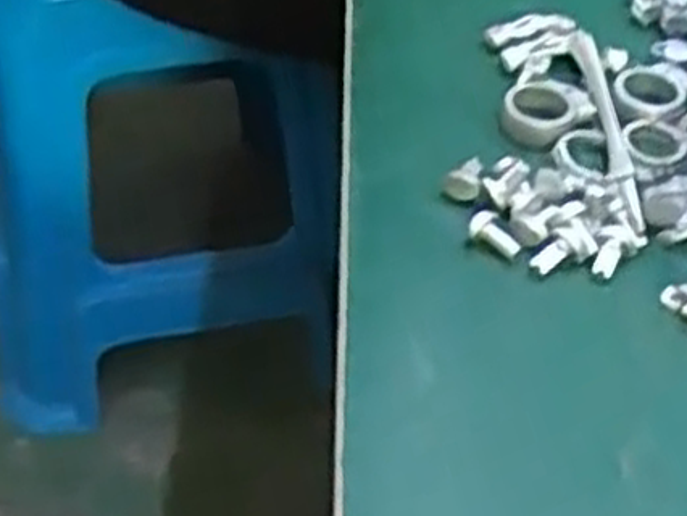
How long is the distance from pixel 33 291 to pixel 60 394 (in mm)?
109

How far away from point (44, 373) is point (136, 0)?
421 mm

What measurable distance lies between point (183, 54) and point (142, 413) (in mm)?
398

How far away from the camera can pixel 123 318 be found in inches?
44.37

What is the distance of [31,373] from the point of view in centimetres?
117.3

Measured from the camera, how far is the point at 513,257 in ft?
1.23

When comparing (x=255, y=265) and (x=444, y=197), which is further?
(x=255, y=265)

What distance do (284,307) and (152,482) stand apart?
21.7 centimetres

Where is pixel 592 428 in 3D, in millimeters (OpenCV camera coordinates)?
(67, 46, 325)

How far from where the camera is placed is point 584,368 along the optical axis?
1.122 ft

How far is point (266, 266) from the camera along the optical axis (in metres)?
1.11

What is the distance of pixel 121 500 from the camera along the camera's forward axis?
3.840 feet

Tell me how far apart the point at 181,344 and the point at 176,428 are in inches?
3.64

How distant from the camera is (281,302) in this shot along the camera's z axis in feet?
3.71

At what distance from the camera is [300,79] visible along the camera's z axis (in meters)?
1.01

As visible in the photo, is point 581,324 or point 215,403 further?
point 215,403

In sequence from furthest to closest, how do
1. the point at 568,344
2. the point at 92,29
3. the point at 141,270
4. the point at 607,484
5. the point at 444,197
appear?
the point at 141,270
the point at 92,29
the point at 444,197
the point at 568,344
the point at 607,484

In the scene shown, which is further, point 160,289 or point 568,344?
point 160,289

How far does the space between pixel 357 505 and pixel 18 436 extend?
951 millimetres

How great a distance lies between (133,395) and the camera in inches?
46.53

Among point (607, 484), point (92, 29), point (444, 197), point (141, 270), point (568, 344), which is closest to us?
point (607, 484)

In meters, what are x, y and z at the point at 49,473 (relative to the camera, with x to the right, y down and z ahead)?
(-0.293, 0.214, 1.189)

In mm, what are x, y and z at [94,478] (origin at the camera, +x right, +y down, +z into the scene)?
(-247, 218, 1184)
